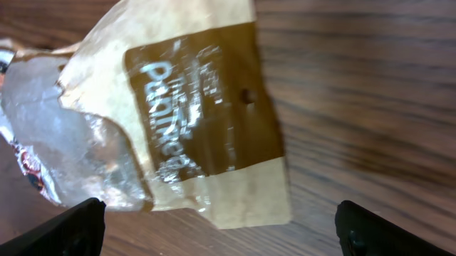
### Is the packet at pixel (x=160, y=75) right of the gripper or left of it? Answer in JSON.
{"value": "left"}

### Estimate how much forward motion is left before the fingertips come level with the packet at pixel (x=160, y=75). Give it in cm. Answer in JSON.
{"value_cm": 3.8}

